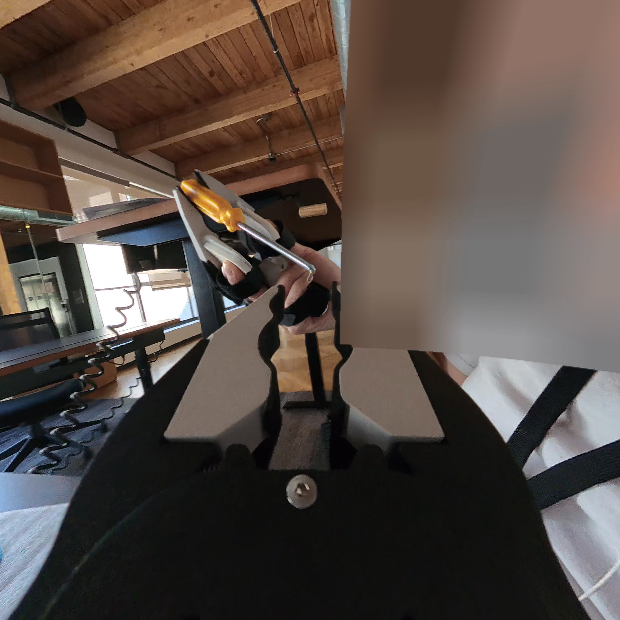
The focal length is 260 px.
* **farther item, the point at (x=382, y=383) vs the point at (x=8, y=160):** The point at (x=8, y=160).
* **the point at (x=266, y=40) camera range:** 278 cm.
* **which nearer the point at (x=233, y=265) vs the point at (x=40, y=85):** The point at (x=233, y=265).
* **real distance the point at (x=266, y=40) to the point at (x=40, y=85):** 237 cm.
